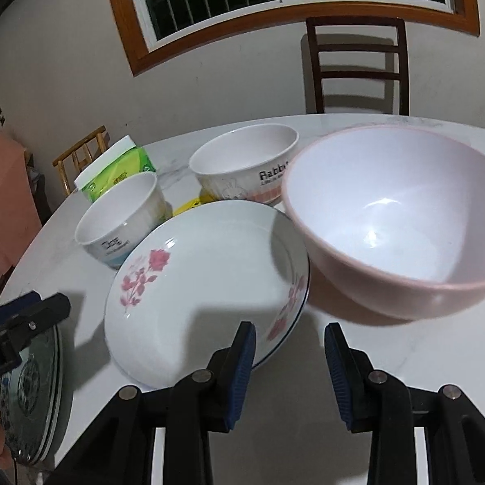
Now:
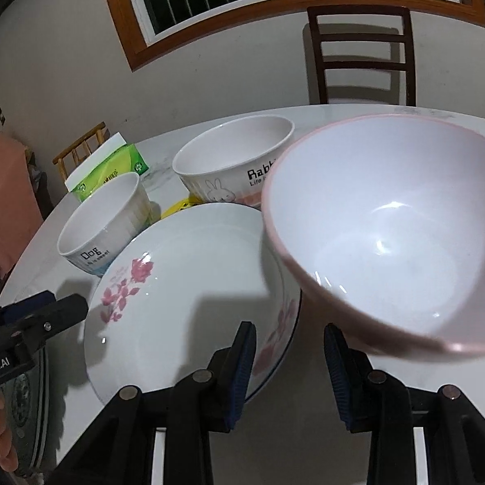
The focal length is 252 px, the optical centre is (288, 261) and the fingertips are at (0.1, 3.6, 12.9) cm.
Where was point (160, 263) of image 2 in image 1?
[176, 254]
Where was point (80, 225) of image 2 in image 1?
[97, 218]
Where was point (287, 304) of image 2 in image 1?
[295, 287]
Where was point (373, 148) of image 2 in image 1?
[367, 154]
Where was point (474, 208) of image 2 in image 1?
[454, 205]
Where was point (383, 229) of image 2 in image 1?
[375, 221]
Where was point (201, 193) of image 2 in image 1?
[217, 191]
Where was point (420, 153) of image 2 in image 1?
[406, 159]
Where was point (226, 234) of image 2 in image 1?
[239, 229]
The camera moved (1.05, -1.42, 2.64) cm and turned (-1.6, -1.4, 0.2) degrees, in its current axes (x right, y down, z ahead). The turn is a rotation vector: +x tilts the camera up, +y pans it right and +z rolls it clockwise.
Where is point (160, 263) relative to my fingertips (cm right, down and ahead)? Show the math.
In image 1: (176, 254)
Lens distortion: too large to triangulate
Depth by eye ~ 19.4 cm
Right of the camera ~ -10.9 cm
Down from the camera ~ 0.2 cm
From the fingertips = (right, down, depth) - fingertips = (-10.9, 0.2, 19.4) - (0.1, 3.6, 12.9) = (-11.0, -3.4, 6.5) cm
Is that point where the fingertips would close? no
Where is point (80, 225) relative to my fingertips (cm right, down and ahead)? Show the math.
In image 1: (97, 218)
Lens distortion: too large to triangulate
Depth by eye ~ 20.8 cm
Right of the camera ~ -23.4 cm
Down from the camera ~ -4.0 cm
From the fingertips = (right, down, depth) - fingertips = (-23.4, -4.0, 20.8) - (0.1, 3.6, 12.9) = (-23.5, -7.6, 7.9) cm
Is that point where the fingertips would close? no
